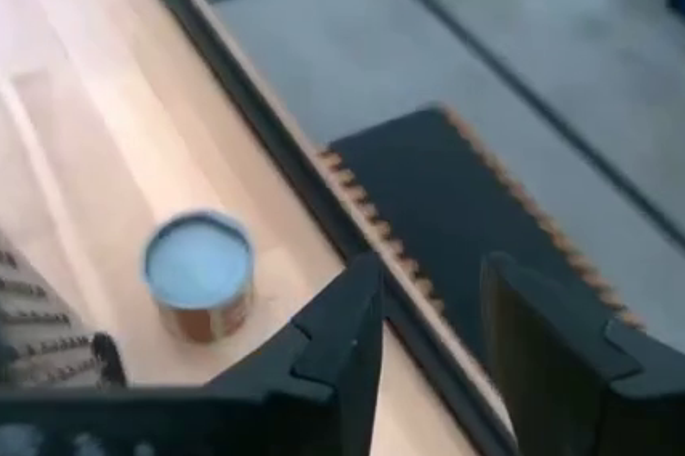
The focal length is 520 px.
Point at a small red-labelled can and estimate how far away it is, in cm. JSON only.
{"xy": [199, 275], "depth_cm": 30.5}
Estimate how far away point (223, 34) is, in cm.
48.5
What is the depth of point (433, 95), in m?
1.81
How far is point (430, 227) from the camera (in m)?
1.43
